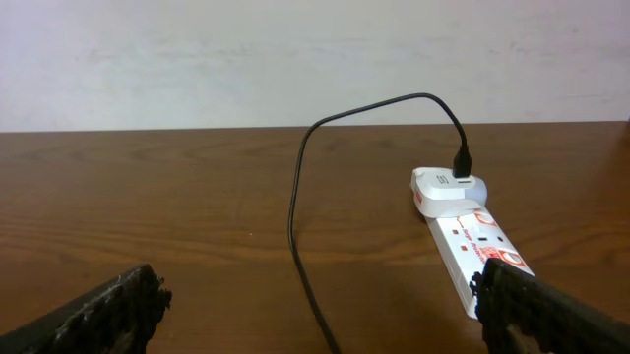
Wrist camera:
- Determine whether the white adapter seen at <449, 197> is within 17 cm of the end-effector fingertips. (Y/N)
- N
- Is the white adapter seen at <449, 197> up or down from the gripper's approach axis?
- down
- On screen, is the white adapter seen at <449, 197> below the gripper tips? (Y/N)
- N
